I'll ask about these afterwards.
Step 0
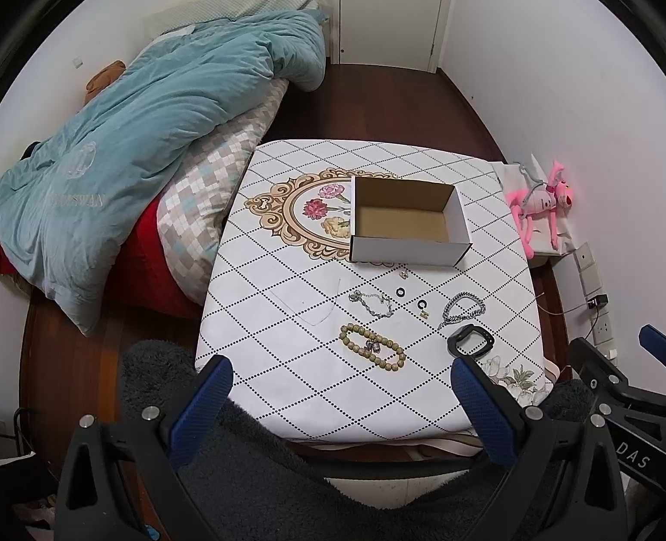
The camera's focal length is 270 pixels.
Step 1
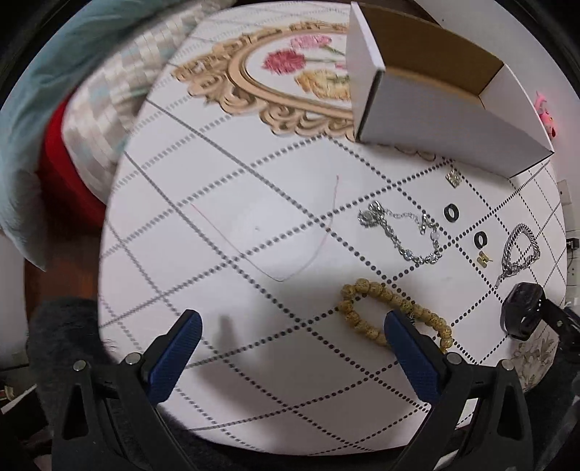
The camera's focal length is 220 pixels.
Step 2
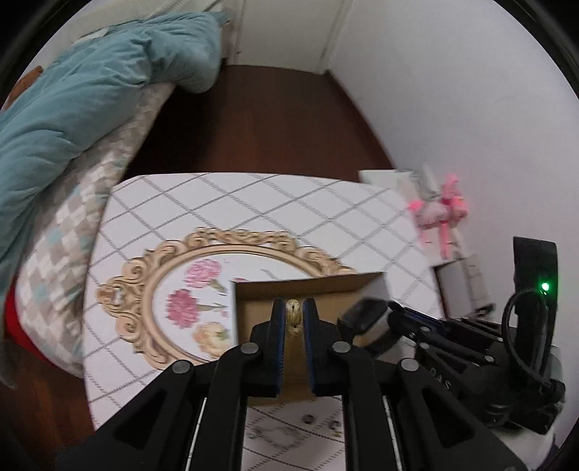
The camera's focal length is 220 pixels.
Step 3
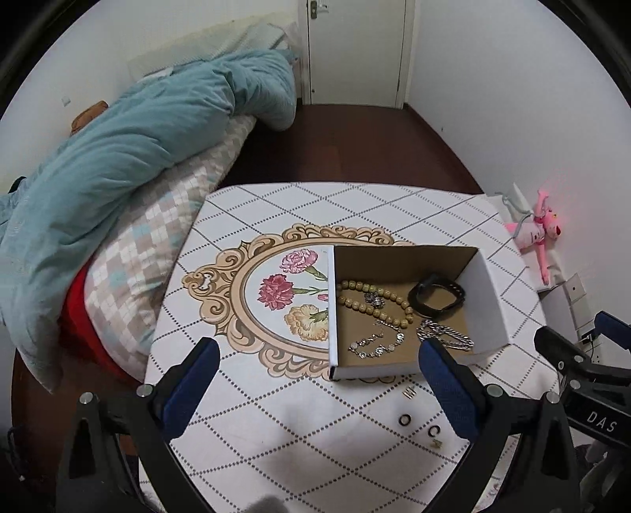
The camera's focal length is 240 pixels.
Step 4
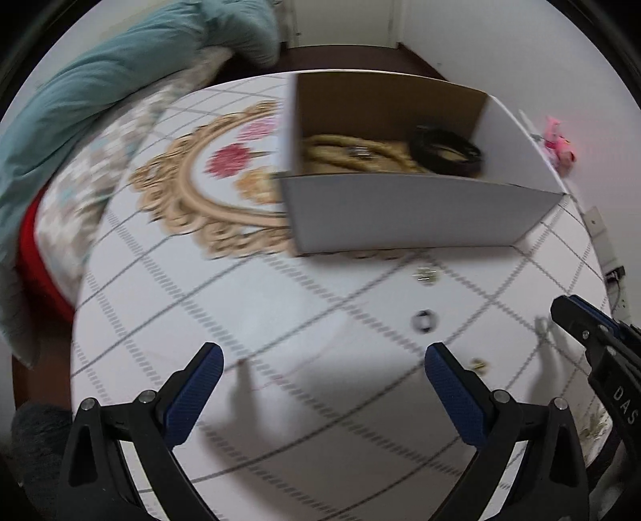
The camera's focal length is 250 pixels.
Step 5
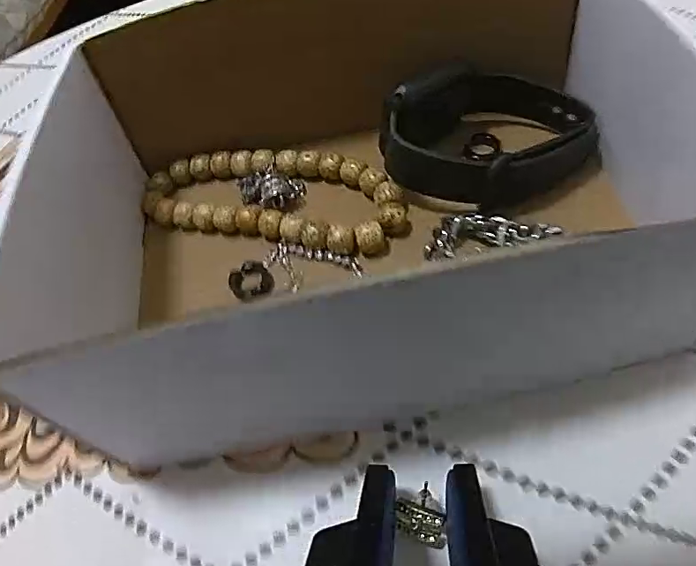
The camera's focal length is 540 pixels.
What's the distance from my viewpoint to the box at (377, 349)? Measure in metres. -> 0.102 m
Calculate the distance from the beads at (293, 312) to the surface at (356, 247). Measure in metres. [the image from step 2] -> 0.236 m
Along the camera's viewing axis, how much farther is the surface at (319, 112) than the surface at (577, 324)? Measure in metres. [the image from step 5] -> 0.084 m
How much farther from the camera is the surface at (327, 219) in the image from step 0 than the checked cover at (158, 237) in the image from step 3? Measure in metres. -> 0.124 m
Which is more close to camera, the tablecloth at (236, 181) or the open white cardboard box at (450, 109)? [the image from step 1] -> the open white cardboard box
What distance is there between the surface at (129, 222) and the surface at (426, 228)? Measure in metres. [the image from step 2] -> 0.917 m
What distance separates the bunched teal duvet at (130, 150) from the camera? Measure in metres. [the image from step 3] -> 0.274 m
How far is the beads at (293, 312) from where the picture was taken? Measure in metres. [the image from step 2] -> 0.125 m
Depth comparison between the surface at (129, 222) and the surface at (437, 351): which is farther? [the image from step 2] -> the surface at (129, 222)
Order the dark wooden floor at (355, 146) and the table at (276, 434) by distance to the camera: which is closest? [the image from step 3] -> the table
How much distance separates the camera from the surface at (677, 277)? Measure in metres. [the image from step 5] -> 0.098 m
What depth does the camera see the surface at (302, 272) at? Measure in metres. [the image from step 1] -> 0.140 m
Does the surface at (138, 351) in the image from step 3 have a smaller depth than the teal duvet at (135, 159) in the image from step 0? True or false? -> true
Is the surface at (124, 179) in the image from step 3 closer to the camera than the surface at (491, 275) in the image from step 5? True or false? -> false
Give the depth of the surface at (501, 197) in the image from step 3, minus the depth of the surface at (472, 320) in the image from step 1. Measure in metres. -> 0.604 m
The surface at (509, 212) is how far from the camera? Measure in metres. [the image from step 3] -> 0.705 m
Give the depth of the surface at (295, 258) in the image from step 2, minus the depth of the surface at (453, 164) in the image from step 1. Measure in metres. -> 0.162 m
